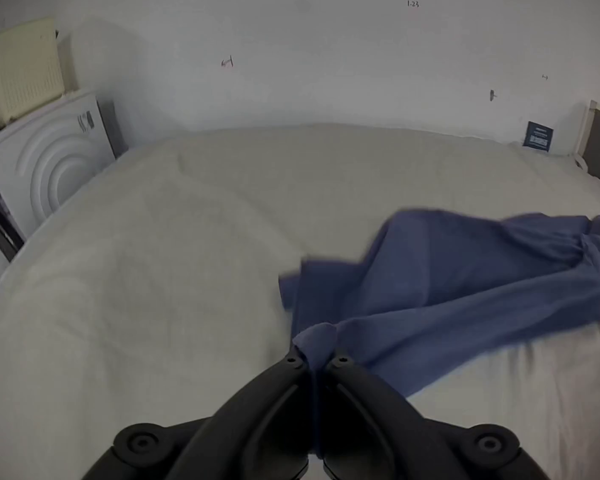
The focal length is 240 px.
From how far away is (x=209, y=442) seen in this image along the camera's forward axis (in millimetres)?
45

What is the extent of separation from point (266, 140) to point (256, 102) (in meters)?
0.30

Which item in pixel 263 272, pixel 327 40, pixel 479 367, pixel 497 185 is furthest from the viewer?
pixel 327 40

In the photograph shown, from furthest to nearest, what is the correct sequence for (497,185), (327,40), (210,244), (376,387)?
1. (327,40)
2. (497,185)
3. (210,244)
4. (376,387)

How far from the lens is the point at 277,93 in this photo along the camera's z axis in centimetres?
76.2

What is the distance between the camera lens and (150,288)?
10.05 inches

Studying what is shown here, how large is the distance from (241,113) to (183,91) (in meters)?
0.27

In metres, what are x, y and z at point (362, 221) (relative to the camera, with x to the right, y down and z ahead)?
(0.084, -0.025, 0.319)

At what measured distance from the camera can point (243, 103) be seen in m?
0.80

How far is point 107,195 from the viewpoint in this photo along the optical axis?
0.47 metres

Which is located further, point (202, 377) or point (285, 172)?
point (285, 172)

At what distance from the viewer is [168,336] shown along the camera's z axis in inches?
8.23

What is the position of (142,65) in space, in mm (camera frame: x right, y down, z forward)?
(-672, -723, 699)

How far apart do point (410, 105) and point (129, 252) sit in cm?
90.7

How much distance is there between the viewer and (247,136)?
0.67 m

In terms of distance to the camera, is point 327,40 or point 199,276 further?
point 327,40

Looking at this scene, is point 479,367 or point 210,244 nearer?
point 479,367

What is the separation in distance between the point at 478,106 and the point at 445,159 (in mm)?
470

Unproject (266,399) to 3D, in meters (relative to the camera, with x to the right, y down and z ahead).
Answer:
(-0.011, 0.051, 0.066)

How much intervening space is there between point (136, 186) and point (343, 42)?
2.458 feet

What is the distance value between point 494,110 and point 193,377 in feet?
3.73

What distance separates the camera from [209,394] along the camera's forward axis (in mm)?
168

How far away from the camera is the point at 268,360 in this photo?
19.1 centimetres
